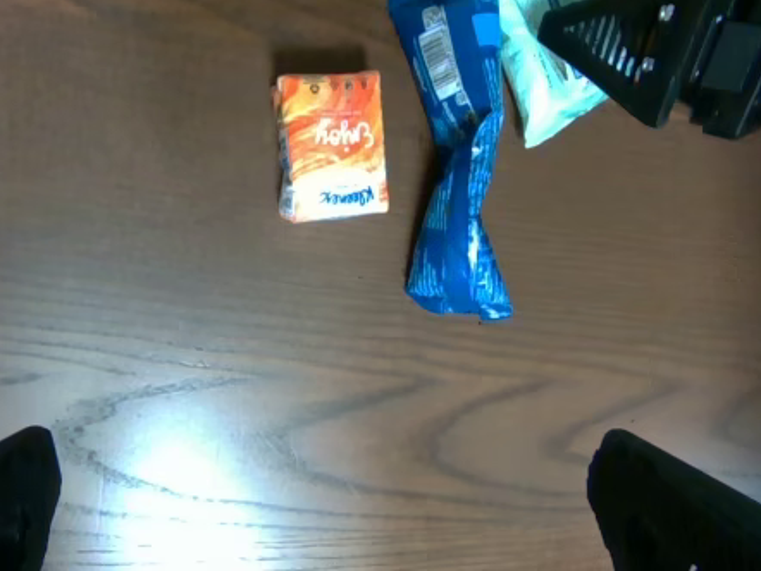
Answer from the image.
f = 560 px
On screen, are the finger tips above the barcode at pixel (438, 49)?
no
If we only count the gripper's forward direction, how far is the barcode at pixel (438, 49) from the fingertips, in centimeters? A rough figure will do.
24 cm
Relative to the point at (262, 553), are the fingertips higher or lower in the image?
higher
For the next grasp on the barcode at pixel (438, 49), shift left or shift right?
right
